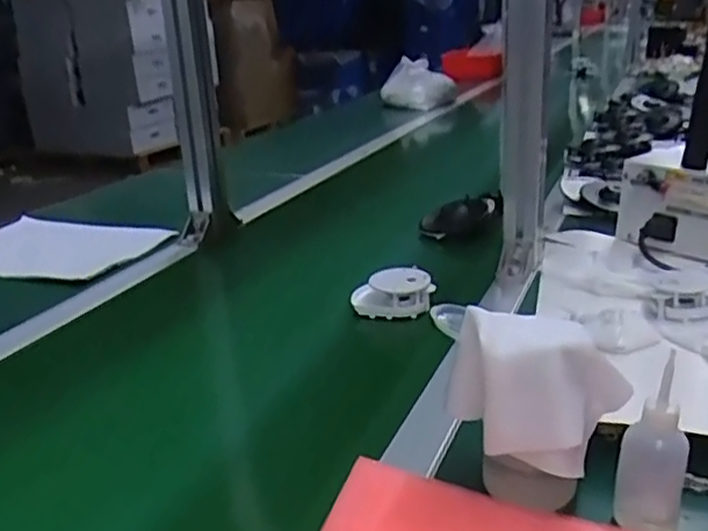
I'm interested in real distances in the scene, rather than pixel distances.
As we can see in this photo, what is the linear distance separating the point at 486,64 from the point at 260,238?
129.9 cm

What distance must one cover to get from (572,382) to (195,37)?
2.248 ft

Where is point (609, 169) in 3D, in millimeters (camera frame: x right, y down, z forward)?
(368, -138, 1030)

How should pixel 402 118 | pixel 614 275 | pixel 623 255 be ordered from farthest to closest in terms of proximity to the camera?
pixel 402 118 > pixel 623 255 > pixel 614 275

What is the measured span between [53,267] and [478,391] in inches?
29.05

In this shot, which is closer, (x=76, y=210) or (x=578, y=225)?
(x=578, y=225)

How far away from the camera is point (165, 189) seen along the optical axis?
3.224 feet

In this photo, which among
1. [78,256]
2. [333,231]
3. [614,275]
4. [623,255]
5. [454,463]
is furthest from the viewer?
[78,256]

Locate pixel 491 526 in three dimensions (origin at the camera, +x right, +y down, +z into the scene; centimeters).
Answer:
(8.0, 15.3, 41.9)

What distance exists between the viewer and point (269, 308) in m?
1.01

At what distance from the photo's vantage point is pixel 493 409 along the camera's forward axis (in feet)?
1.40

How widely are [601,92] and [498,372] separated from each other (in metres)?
2.04

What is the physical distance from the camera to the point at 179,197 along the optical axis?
3.202 ft

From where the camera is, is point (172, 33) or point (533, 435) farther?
point (172, 33)

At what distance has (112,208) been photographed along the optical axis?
3.319 ft

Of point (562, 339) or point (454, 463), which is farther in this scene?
point (454, 463)

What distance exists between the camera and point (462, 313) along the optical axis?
1.455ft

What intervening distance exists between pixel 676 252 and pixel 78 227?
0.78m

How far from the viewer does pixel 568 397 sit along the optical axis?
411 millimetres

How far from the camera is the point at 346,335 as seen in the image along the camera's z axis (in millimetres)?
1018

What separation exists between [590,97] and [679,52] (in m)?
0.28

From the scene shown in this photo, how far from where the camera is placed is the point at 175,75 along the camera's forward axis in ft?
3.11

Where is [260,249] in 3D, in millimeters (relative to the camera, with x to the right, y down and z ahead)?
(-124, -21, 951)
